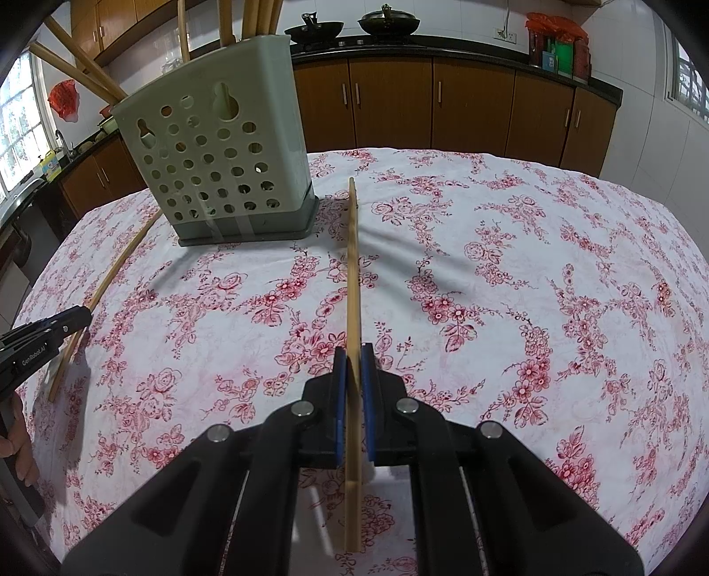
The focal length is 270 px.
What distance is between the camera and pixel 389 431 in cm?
7.2

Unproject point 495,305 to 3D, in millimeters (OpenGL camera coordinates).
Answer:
(83, -10, -144)

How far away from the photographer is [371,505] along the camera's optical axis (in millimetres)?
86

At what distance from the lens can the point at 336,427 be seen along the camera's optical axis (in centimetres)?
7.4

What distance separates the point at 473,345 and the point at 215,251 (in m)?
0.195

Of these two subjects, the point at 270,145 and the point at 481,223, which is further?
the point at 481,223

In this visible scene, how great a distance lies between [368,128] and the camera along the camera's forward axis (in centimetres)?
115.4

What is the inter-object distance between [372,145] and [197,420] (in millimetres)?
1372

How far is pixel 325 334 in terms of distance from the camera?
14.2 cm

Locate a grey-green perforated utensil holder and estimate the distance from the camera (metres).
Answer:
(221, 154), 0.144 metres

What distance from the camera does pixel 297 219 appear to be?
0.188 meters

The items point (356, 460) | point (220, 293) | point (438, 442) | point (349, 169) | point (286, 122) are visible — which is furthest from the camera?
point (349, 169)

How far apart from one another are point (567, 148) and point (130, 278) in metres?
1.806

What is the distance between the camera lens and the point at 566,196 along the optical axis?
0.224 metres

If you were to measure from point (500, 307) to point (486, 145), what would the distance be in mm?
1379

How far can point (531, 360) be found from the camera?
0.119m

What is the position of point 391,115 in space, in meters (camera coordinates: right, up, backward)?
(0.181, 0.823, -1.093)
